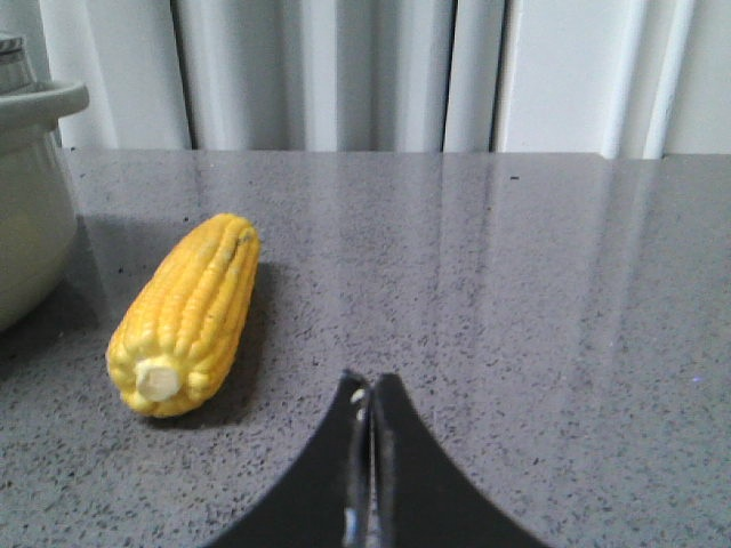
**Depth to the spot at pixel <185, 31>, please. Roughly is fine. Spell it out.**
Sixty-one centimetres

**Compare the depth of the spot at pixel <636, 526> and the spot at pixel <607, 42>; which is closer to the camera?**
The spot at pixel <636, 526>

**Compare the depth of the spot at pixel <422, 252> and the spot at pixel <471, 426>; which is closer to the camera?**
The spot at pixel <471, 426>

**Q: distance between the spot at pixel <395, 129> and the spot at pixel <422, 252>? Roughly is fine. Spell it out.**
Thirty-one centimetres

